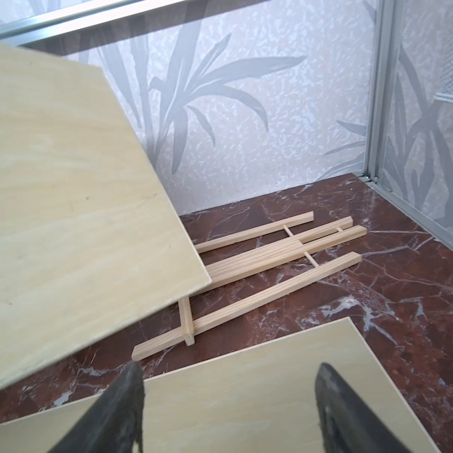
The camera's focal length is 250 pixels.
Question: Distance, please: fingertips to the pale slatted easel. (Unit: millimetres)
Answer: Approximately 410 millimetres.

